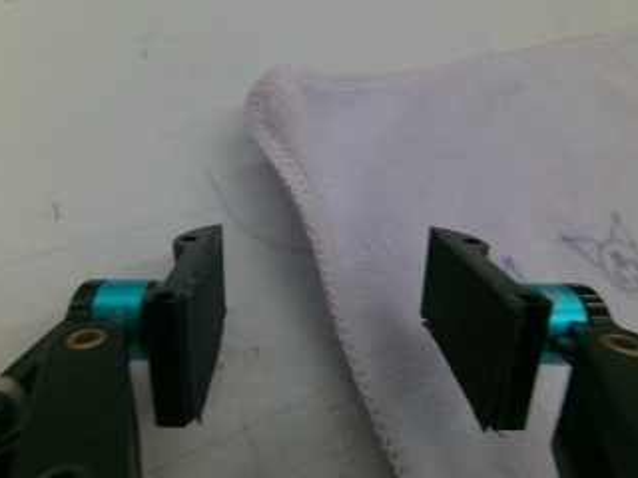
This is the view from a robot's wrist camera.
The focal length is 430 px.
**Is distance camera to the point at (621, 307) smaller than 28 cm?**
yes

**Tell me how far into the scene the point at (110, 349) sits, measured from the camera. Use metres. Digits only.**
0.06

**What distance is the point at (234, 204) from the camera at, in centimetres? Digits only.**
12

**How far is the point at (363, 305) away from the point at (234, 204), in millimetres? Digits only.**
46

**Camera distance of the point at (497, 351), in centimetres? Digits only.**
7

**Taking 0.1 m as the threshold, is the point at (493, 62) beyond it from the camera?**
yes

